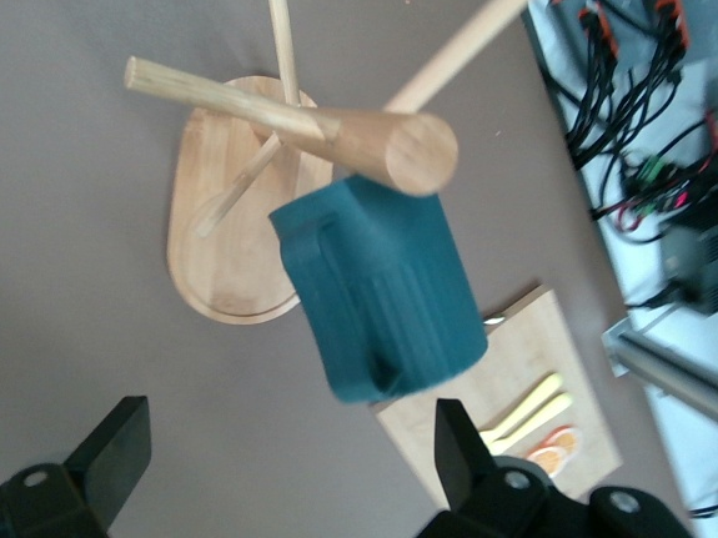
Seen from my wrist camera, is the teal cup at (372, 264) above or below my line, and how far? No need to be exact. Tell me briefly.
Looks like 51mm up.

Tell me whether the jaws would still fall short of the teal cup at (372, 264) once pushed 20mm along their axis. Write 1 for yes and 0 for no.
1

What left-right shift would put the TCP in line with the teal cup at (372, 264)? No need to be exact. Tell me briefly.
Roughly 31mm to the right.

